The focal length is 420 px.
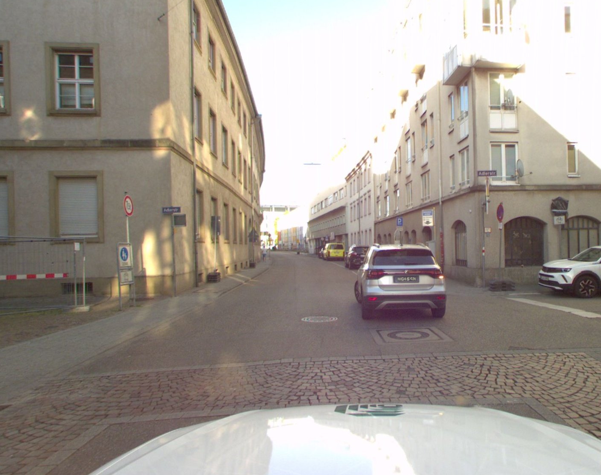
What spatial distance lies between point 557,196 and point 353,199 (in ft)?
112

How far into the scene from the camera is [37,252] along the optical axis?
15.2m

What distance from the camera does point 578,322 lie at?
7174 millimetres

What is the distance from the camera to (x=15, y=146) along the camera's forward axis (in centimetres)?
1526

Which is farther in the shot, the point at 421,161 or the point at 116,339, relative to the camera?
the point at 421,161

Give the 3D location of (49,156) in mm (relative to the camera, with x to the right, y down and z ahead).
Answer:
(-8150, -2612, 15247)

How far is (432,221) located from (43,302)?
1505cm

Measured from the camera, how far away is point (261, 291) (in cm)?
1546

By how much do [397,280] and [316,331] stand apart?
1.85m

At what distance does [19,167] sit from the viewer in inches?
602

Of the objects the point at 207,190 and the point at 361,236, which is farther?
the point at 361,236

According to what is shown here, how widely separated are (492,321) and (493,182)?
27.9 feet

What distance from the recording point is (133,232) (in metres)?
15.0

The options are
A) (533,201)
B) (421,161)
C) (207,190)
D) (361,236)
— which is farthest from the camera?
(361,236)

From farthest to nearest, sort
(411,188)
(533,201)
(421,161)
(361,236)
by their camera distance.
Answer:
(361,236) > (411,188) > (421,161) > (533,201)

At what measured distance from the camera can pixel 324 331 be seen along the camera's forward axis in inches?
292

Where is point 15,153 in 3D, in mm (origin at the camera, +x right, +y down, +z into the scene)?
(-9170, -2693, 15311)

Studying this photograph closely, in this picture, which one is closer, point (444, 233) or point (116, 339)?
point (116, 339)

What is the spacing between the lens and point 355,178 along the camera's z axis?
1824 inches

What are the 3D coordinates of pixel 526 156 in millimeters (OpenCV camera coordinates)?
(8398, -2994, 14411)

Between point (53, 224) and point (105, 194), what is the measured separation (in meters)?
1.94

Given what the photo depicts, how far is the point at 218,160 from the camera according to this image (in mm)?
22633

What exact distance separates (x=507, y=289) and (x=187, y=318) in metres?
10.1
